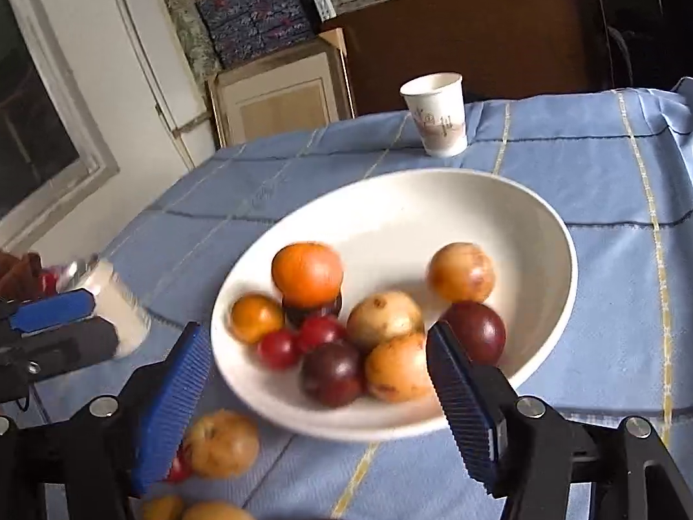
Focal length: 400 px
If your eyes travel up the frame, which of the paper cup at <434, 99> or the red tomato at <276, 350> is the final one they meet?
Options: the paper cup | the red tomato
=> the paper cup
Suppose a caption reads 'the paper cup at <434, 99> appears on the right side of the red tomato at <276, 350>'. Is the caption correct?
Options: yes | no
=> yes
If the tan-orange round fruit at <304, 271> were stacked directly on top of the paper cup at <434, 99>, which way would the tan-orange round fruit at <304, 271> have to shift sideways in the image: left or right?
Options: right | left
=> right
